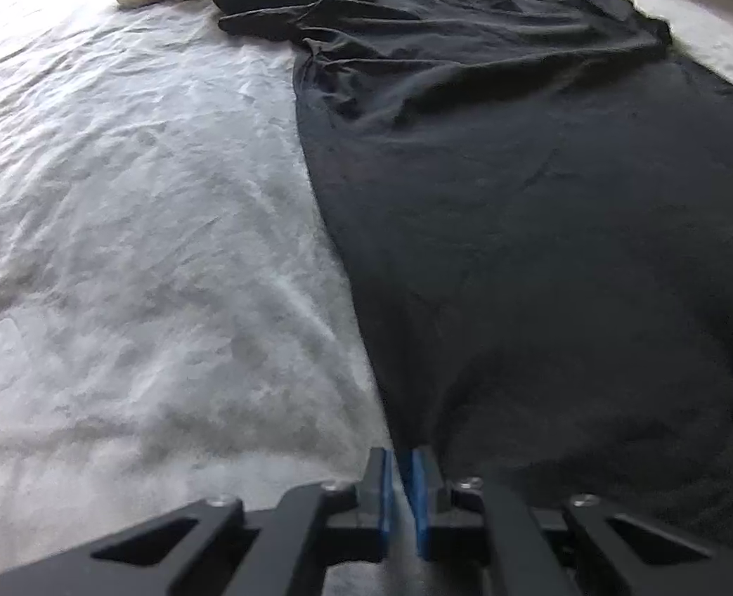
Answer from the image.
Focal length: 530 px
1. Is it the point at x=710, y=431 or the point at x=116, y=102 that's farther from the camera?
The point at x=116, y=102
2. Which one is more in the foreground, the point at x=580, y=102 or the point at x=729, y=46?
The point at x=580, y=102
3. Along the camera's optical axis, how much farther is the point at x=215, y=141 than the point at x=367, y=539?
About 19.6 centimeters
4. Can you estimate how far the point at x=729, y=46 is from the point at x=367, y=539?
About 79.8 centimeters
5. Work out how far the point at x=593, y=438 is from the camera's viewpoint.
About 16.3 centimeters
